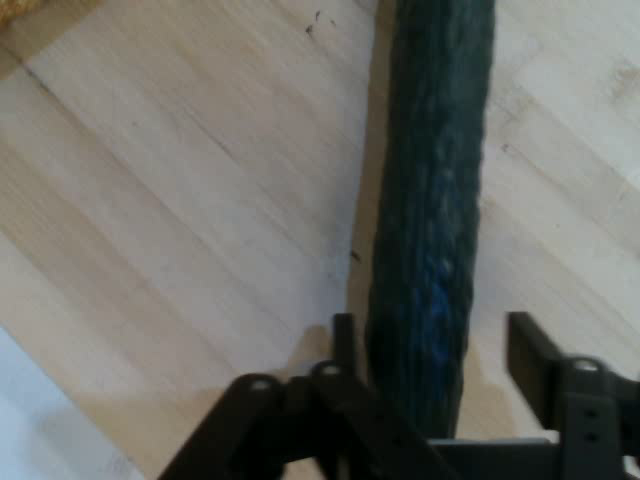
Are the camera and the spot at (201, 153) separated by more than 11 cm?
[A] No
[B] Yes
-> B
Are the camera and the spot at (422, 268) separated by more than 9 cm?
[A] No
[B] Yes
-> B
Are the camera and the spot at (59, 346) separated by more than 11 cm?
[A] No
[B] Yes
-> B
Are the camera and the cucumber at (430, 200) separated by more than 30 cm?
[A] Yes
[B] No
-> B
